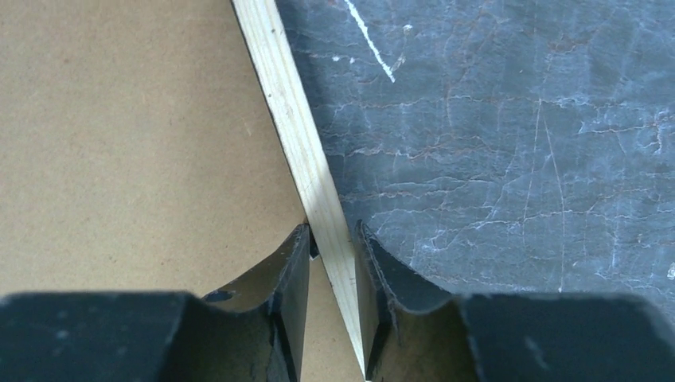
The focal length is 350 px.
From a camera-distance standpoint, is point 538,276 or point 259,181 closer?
point 259,181

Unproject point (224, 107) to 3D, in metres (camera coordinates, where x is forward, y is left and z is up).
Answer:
(0.138, 0.045, 0.034)

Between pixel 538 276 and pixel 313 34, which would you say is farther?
pixel 538 276

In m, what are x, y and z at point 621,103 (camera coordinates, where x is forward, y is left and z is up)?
(0.172, -0.144, 0.045)

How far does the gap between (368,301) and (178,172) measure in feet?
0.322

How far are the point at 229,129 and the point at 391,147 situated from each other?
7.3cm

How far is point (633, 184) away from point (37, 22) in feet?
0.925

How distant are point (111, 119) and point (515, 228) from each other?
0.194 m

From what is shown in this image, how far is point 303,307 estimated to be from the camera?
0.368ft

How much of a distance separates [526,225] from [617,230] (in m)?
0.056

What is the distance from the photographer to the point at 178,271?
150 millimetres

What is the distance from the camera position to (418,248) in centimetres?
17.4

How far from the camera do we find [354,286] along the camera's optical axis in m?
0.151

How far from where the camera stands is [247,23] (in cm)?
12.4

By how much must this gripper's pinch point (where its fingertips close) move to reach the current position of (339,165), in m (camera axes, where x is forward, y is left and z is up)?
(0.011, -0.003, 0.029)

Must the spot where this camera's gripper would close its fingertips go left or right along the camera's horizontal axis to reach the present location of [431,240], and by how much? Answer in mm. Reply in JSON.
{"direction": "right", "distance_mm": 50}

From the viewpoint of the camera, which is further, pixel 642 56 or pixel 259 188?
pixel 642 56

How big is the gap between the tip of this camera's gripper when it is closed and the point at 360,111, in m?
0.056

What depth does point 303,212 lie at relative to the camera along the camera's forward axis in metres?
0.152

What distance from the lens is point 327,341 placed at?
6.60 inches

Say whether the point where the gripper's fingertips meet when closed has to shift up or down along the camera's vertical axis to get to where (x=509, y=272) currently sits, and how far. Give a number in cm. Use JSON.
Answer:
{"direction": "down", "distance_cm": 2.7}

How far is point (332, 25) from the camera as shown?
147mm

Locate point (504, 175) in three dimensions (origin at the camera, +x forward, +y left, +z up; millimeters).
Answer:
(172, -85, 8)

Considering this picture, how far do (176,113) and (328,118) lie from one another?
0.207 ft

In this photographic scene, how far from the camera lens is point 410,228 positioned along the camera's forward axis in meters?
0.172
